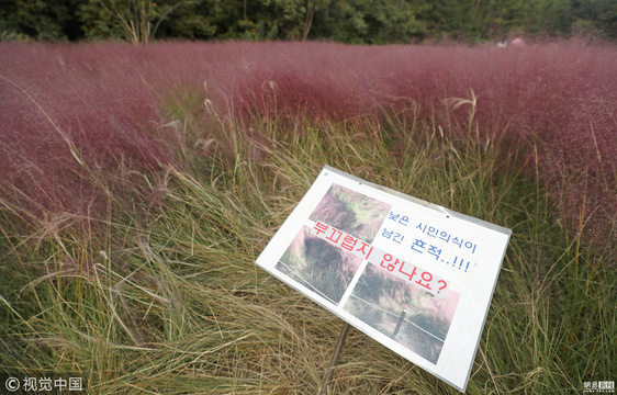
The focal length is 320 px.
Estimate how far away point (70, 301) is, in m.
0.524
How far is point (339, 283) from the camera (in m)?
0.418
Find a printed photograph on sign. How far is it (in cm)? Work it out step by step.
Position in the image: (403, 311)
Edges: (356, 285), (447, 334)
Size in pixels = sqrt((447 - 356)^2 + (334 - 285)^2) = 103 px
Physical size ≈ 12.3 cm
Distance from the camera = focal length * physical size / size in pixels = 320 * 12.3 / 103 = 38.2 cm
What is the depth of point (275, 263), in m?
0.457
